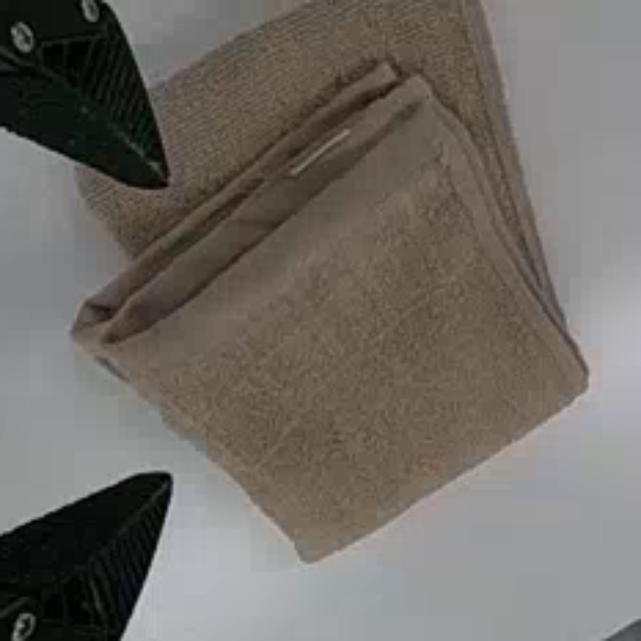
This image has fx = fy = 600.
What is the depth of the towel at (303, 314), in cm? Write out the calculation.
Actual size: about 18.7 cm
Endpoints: (147, 395), (516, 204)
Size in the image = sqrt((516 - 147)^2 + (395 - 204)^2) = 416 px
Distance = focal length * actual size / size in the image = 600 * 18.7 / 416 = 27.0 cm
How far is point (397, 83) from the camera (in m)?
0.25
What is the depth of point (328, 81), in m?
0.24
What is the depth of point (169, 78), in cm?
23.3
